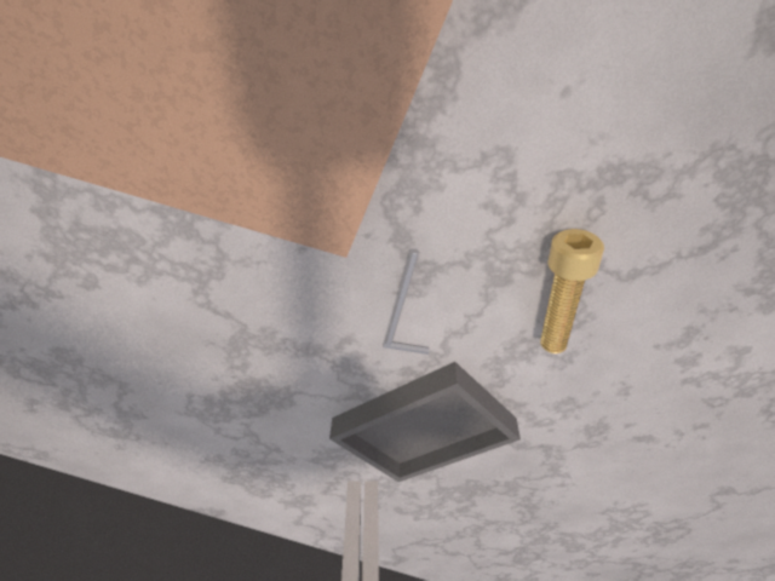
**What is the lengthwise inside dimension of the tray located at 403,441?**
6.4 cm

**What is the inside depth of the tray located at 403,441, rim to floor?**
0.8 cm

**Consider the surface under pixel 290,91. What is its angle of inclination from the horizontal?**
10°

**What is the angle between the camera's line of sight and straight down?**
42°

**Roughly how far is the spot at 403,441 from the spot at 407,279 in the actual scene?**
10.5 cm

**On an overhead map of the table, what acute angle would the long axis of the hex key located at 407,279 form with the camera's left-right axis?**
79°

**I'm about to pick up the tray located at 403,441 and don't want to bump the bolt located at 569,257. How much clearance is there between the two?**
3.6 cm

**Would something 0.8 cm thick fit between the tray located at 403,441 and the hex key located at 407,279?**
yes

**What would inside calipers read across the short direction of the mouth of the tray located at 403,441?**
4.5 cm

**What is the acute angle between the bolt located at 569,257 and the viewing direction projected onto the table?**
6°

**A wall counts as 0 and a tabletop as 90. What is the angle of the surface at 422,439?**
90°

